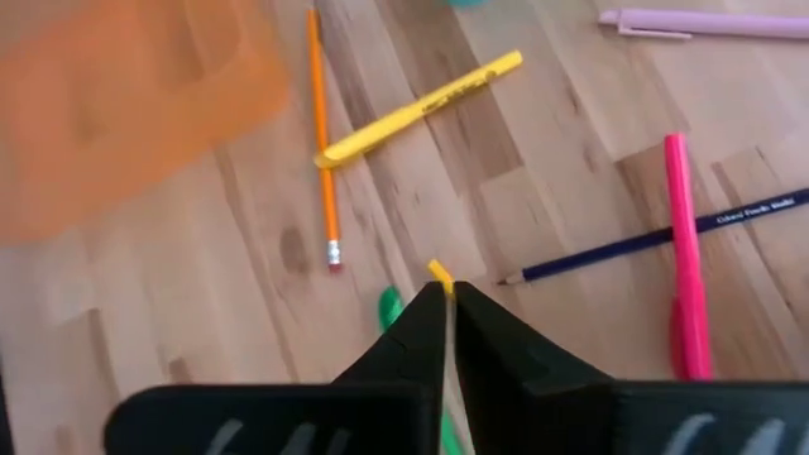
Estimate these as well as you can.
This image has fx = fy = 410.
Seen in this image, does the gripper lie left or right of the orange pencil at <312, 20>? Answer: Right
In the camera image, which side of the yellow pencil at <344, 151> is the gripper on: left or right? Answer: Right
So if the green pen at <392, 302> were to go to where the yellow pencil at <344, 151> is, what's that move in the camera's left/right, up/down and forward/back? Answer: Left: 3.0 cm, up: 9.1 cm and forward: 1.1 cm
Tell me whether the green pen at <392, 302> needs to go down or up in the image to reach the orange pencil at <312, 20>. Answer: Up
